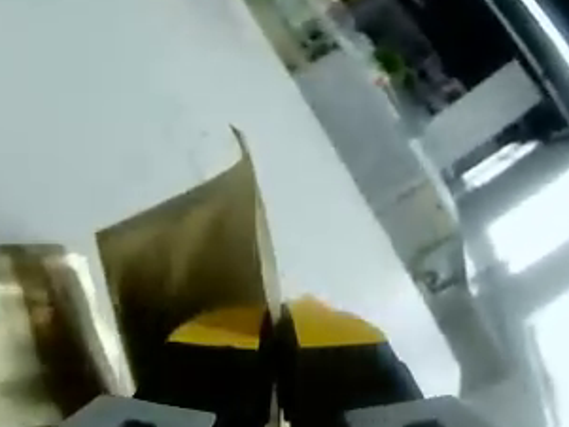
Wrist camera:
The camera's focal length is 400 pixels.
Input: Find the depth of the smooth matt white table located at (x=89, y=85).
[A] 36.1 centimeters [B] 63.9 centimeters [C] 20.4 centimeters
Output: [A]
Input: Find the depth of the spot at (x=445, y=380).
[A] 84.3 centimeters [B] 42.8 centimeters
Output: [A]
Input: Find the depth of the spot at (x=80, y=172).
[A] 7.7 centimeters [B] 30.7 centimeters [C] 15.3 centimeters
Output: [B]
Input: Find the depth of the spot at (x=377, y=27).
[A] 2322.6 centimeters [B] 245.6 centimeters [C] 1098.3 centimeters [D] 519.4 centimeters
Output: [D]
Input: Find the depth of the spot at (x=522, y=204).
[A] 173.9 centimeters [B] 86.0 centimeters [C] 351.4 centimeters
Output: [C]
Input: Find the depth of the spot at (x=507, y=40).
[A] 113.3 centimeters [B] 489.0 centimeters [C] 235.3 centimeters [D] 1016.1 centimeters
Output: [B]
